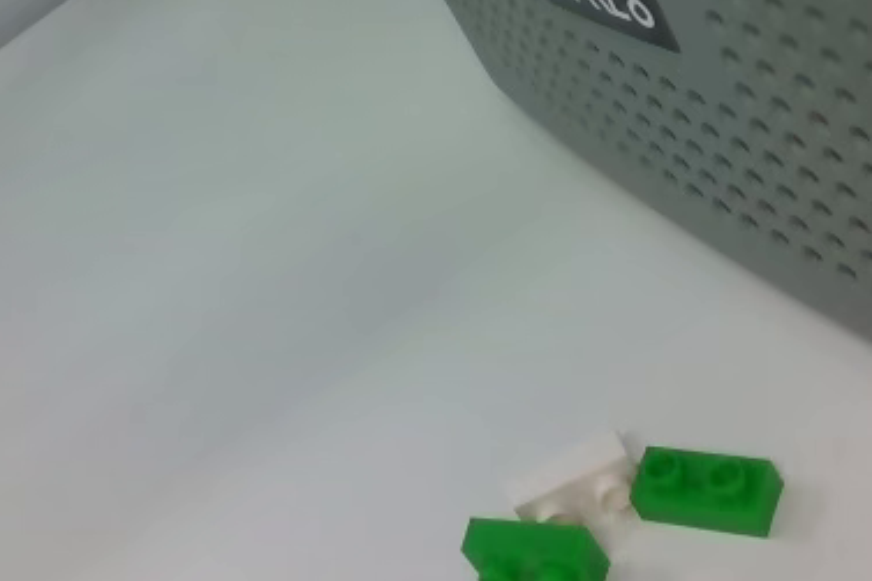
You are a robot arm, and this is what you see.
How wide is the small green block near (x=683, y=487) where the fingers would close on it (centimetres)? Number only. 1.7
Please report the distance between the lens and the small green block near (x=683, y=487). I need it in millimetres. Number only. 334
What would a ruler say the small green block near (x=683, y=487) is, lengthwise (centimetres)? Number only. 3.2
